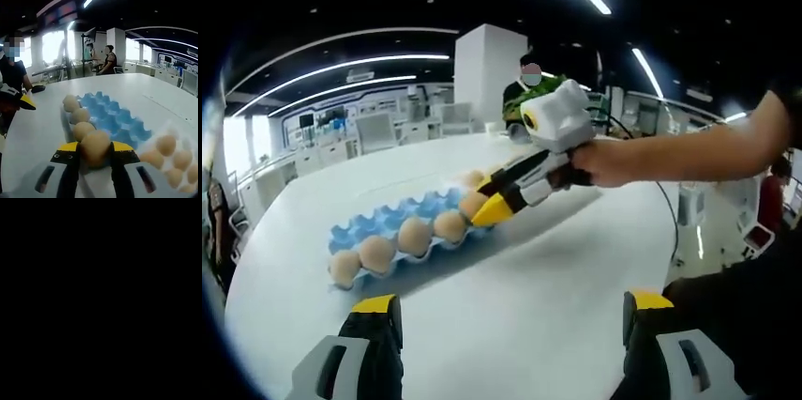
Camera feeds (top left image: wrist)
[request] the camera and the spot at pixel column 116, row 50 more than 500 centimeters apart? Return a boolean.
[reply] false
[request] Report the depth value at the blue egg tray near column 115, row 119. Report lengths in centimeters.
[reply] 18.8 centimeters
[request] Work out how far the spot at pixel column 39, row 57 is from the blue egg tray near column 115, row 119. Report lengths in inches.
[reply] 181.7 inches
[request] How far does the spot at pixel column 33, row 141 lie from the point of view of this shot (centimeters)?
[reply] 14.8 centimeters
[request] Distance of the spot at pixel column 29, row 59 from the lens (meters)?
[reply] 2.903 meters
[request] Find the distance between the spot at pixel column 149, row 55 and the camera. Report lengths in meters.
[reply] 5.506 meters
